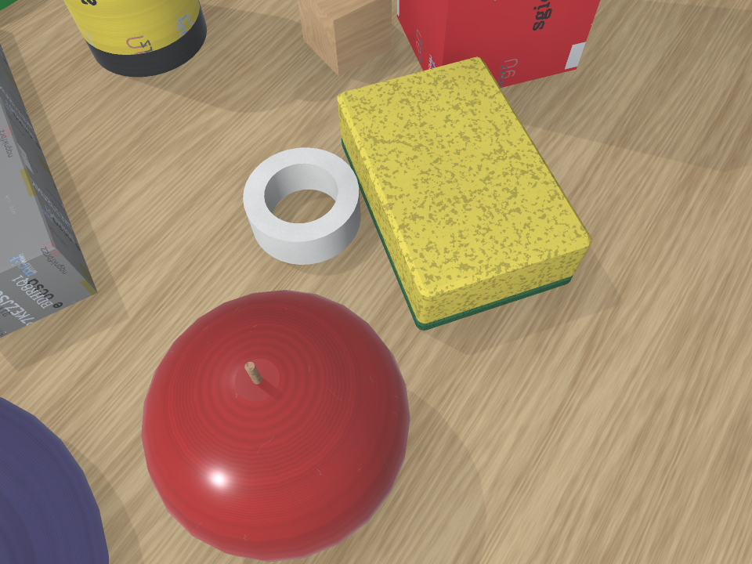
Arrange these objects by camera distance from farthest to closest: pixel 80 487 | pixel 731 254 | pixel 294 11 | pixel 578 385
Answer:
pixel 294 11 > pixel 731 254 > pixel 578 385 > pixel 80 487

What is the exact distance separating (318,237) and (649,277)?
5.63 inches

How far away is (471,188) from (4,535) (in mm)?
213

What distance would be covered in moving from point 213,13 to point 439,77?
0.156 m

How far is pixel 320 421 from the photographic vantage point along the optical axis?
15.9cm

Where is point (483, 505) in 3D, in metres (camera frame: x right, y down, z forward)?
(0.039, 0.081, 0.218)

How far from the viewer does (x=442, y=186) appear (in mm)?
243

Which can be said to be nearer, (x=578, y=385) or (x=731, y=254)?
(x=578, y=385)

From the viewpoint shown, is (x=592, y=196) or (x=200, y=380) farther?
(x=592, y=196)

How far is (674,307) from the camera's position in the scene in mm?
253

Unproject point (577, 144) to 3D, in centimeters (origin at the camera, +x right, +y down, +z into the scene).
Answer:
(9.9, -6.7, 29.6)

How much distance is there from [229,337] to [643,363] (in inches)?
6.52

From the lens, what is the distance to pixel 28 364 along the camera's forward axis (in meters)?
0.247

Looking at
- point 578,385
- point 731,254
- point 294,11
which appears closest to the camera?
point 578,385

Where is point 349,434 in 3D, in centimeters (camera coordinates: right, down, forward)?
(-0.7, 4.1, 16.2)

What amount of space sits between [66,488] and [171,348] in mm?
74

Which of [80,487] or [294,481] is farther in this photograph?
[80,487]

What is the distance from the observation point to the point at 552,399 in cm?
23.6

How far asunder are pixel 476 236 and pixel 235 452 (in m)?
0.123

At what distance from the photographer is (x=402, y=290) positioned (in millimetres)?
256

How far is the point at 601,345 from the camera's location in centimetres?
24.6

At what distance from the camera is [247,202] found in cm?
26.0

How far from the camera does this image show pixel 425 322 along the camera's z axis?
0.795 ft
